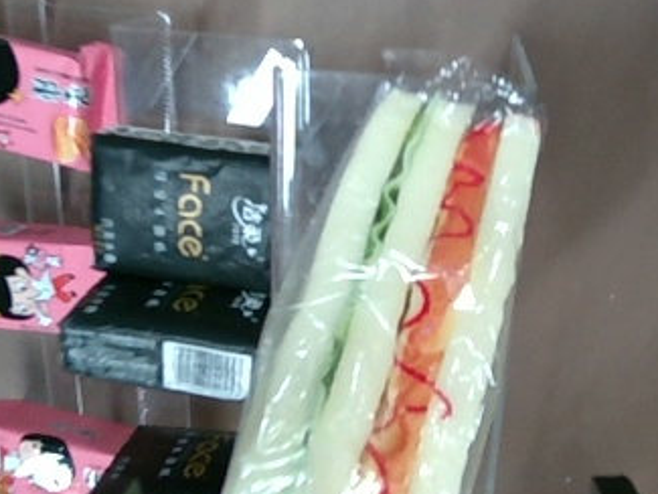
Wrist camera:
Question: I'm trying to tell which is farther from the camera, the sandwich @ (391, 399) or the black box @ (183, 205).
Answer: black box

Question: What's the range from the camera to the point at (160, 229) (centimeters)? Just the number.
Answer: 29.4

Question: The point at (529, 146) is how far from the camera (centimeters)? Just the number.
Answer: 21.5

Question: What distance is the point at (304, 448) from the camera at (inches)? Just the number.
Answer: 7.3

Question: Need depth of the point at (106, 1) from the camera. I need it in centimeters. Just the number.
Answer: 39.6

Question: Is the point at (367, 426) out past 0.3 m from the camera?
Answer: No

